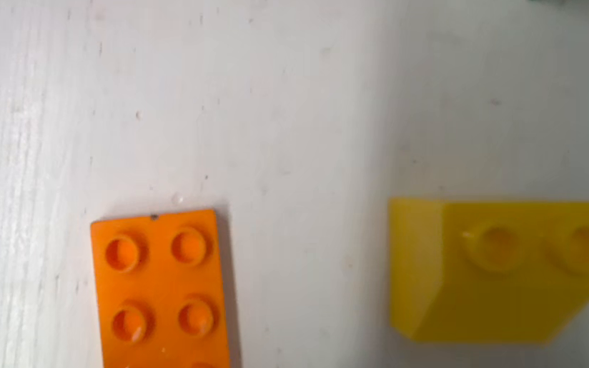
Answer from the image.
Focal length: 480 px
Question: Work out whether the surface at (477, 92) or the flat orange brick at (168, 350) is the more distant one.
Answer: The surface at (477, 92)

Question: Quick one: the surface at (54, 244) or the surface at (419, 360), which is farther out from the camera?
Answer: The surface at (419, 360)

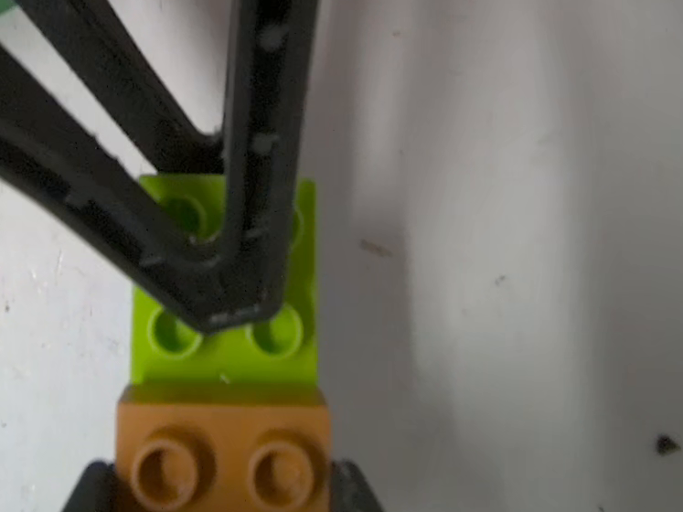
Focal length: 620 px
Question: Work out whether the surface at (649, 400) or the surface at (186, 296) is the more distant one.
Answer: The surface at (649, 400)

Question: Quick one: the surface at (376, 263) or the surface at (254, 293), which is farther out from the camera?
Answer: The surface at (376, 263)

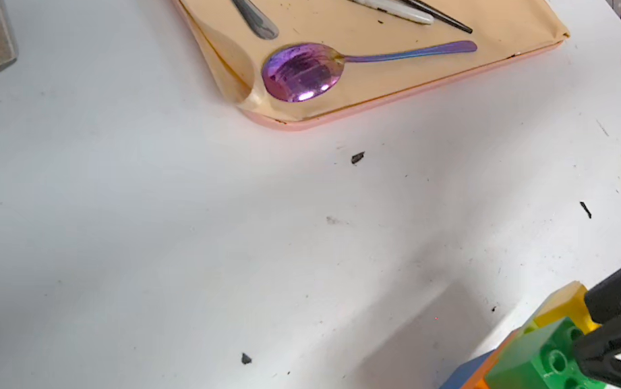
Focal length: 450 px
Question: Work out whether the surface at (519, 140) or the surface at (109, 142) is the more distant one.
Answer: The surface at (519, 140)

Question: Quick one: the surface at (34, 102) or the surface at (514, 162), which is farther out from the camera?
Answer: The surface at (514, 162)

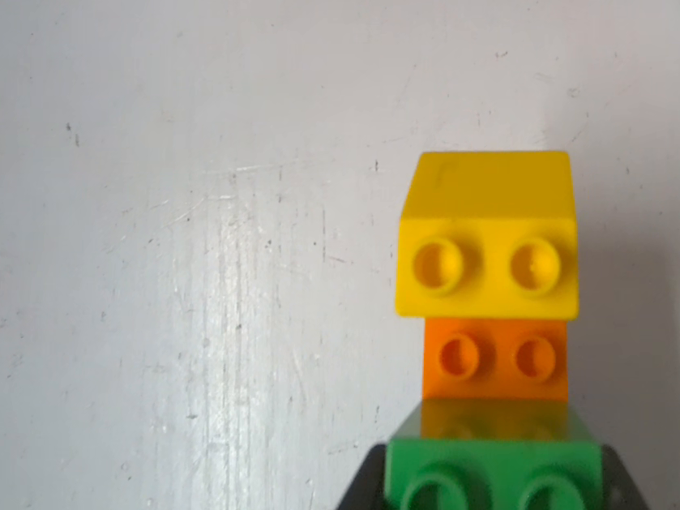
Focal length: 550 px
Question: Work out whether the surface at (449, 215) or the surface at (216, 57) is the more distant one.
Answer: The surface at (216, 57)

Question: Quick one: the surface at (512, 62) or the orange bar at (498, 359), which is farther out from the camera?
Answer: The surface at (512, 62)

